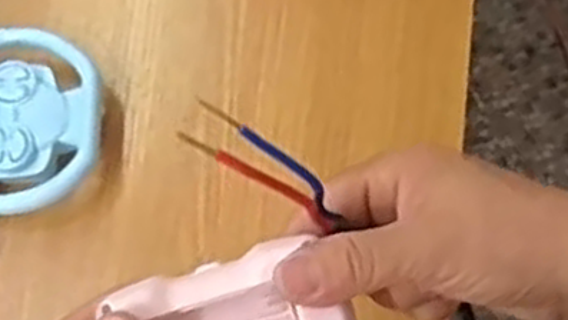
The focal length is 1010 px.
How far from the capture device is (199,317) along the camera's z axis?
1.190 ft

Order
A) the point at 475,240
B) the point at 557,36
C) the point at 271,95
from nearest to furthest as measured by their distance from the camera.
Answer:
the point at 475,240 < the point at 271,95 < the point at 557,36

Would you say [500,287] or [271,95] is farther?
[271,95]

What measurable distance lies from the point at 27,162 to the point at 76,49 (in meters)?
0.066

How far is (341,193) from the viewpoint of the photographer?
366mm

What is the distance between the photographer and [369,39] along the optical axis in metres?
0.576

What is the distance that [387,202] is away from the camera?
0.363 m

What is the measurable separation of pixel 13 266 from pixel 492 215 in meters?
0.317

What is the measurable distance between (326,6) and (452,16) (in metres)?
0.072

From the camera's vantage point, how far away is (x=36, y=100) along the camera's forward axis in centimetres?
56.4

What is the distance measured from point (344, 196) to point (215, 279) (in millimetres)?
54

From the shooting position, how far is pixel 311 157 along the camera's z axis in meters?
0.557

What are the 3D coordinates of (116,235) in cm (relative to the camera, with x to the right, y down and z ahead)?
(-8.9, 4.1, 56.6)

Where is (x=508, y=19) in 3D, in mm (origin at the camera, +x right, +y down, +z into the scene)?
(287, -182, 1291)

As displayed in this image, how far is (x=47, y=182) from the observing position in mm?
559

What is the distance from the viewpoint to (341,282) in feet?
1.105

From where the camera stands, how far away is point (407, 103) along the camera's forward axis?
1.837ft

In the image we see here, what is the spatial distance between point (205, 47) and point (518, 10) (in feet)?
2.580

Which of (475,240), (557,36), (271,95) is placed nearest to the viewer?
(475,240)

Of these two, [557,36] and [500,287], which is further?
[557,36]

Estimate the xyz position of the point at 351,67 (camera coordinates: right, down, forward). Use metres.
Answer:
(0.038, -0.051, 0.573)

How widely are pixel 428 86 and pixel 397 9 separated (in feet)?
0.163
